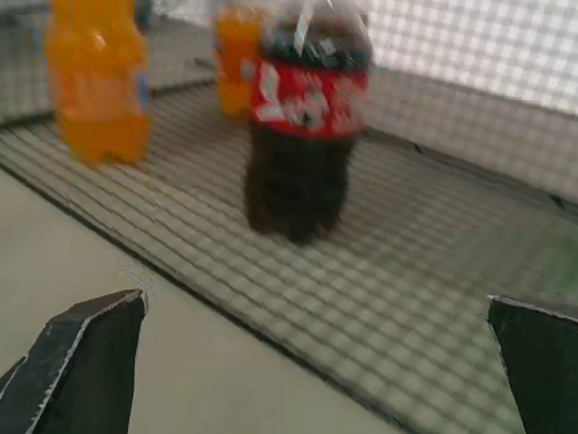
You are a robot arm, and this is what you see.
Which of the two, the surface at (x=79, y=337) or the surface at (x=72, y=87), is further from the camera?
a: the surface at (x=79, y=337)
b: the surface at (x=72, y=87)
b: the surface at (x=72, y=87)
Please report the distance between the lens and the surface at (x=521, y=389).
a: 1.8 inches
b: 3.6 inches
b: 3.6 inches
For the log: distance between the surface at (x=555, y=355) and the surface at (x=46, y=363)?
a: 3.0 inches
b: 1.8 inches
a: 3.0 inches
Tell me how far into the scene the surface at (x=538, y=357) sits, measured from the camera.
a: 2.1 inches
b: 3.4 inches
b: 3.4 inches
